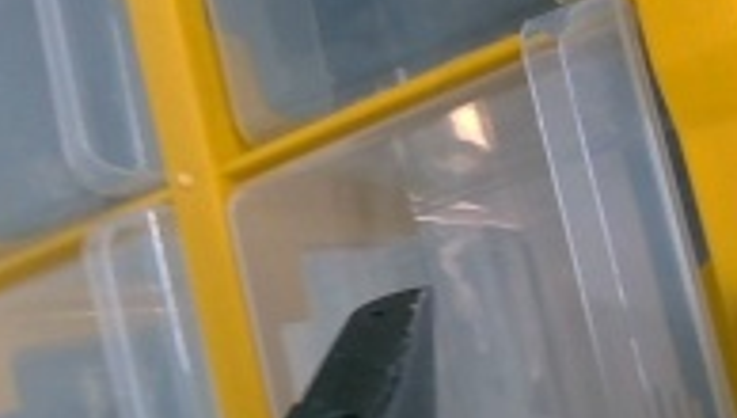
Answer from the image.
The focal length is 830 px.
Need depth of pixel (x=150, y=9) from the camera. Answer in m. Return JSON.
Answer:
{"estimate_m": 0.170}
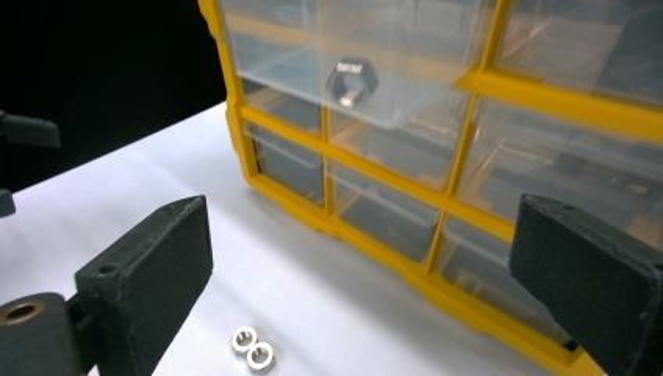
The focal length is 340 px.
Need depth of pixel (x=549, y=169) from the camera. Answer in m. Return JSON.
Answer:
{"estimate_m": 0.195}
